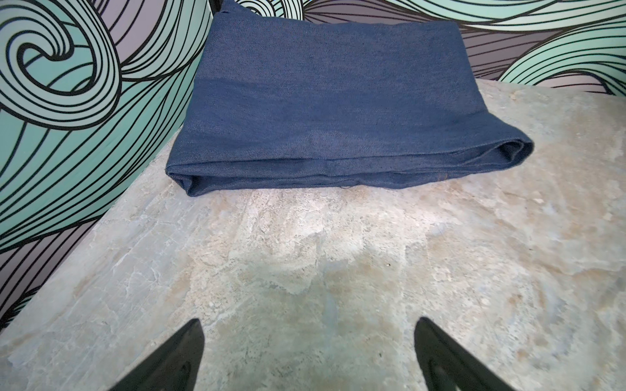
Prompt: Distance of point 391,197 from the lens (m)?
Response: 0.21 meters

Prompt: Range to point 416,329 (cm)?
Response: 9 centimeters

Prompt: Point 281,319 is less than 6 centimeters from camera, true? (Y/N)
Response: N

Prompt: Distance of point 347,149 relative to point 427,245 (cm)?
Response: 10 centimeters

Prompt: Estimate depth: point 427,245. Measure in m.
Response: 0.18 meters

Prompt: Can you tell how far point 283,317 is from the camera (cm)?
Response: 15 centimeters

